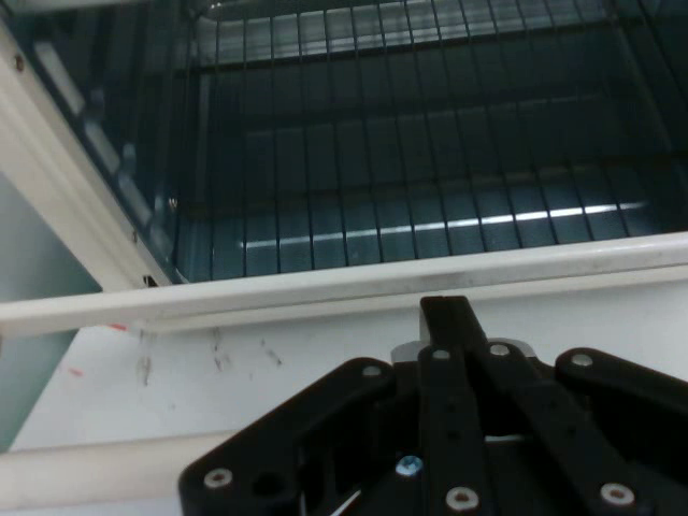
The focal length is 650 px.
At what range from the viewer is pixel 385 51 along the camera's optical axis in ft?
1.844

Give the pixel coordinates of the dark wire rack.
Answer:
[430,183]

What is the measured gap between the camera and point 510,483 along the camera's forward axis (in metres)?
0.110

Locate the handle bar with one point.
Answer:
(97, 468)

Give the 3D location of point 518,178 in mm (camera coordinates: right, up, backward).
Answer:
(127, 57, -475)

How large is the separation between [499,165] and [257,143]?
18.9 centimetres

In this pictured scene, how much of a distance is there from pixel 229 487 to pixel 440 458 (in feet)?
0.113

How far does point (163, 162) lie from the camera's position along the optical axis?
0.435m

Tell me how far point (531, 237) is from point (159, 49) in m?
0.288

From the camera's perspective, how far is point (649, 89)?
0.506 m

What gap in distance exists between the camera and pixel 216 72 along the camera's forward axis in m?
0.556

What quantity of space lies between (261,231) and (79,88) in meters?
0.185

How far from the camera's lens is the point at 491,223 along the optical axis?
45.5 centimetres

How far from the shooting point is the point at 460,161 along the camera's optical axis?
1.605ft

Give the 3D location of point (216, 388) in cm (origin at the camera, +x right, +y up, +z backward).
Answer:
(-8.7, -8.9, -44.2)

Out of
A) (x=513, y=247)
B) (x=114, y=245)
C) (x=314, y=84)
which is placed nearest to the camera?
(x=114, y=245)

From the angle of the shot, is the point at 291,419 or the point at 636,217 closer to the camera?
the point at 291,419

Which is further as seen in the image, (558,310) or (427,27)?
(427,27)

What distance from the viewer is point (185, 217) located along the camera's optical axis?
457 millimetres
